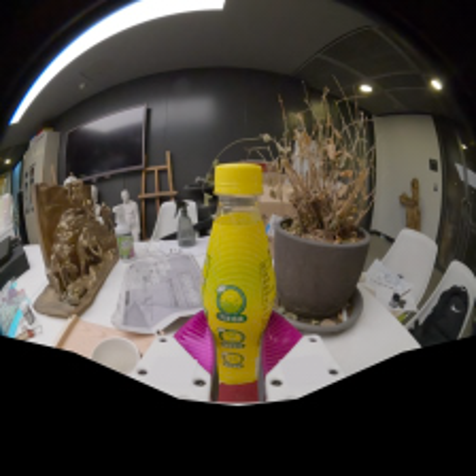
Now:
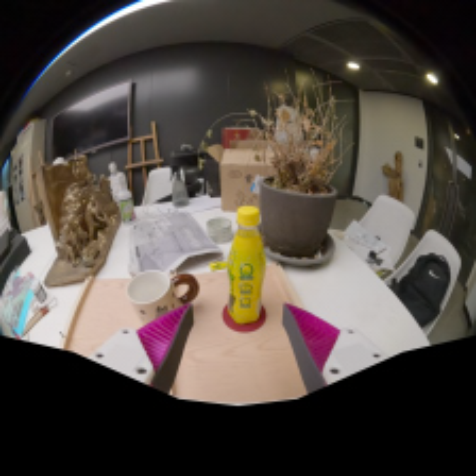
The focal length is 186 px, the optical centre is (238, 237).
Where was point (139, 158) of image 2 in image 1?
[152, 188]
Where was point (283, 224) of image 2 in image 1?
[303, 282]
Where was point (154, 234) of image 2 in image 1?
[149, 279]
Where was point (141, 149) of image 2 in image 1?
[155, 179]
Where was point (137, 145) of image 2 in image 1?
[151, 175]
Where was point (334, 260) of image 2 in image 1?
[362, 319]
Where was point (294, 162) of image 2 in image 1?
[318, 200]
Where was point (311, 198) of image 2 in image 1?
[340, 249]
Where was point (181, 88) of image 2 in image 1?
[197, 117]
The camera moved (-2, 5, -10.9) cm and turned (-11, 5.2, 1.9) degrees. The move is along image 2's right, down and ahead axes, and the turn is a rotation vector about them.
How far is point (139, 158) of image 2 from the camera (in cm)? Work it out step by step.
Same point in image 1: (152, 188)
Lens distortion: too large to triangulate
Depth by eye ~ 201.8 cm
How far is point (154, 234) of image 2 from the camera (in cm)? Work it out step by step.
Same point in image 1: (149, 279)
Lens distortion: too large to triangulate
Depth by eye ~ 63.1 cm
